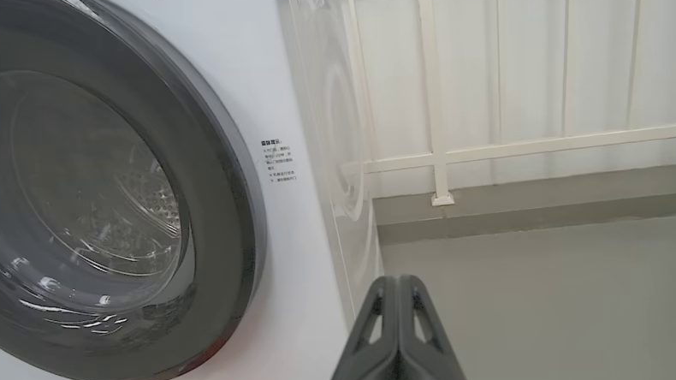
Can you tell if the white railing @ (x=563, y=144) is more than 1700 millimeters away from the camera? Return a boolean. False
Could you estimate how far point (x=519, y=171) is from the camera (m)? 1.455 meters
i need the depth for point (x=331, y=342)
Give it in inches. 20.8 inches
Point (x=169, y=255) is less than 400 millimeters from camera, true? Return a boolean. False
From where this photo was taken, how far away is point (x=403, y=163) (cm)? 140.5 centimeters
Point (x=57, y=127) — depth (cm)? 54.6 centimeters
